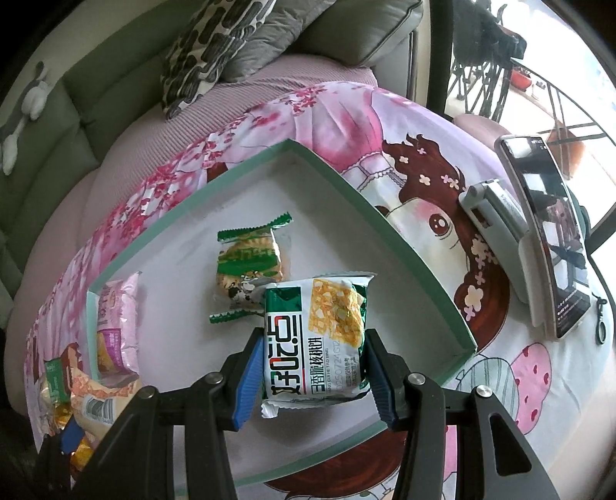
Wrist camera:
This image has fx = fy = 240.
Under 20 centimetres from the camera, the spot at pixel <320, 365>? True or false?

true

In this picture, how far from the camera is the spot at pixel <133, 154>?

~35.9 centimetres

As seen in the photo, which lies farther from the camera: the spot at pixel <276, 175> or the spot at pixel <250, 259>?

the spot at pixel <276, 175>

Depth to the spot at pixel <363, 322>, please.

~11.1 centimetres

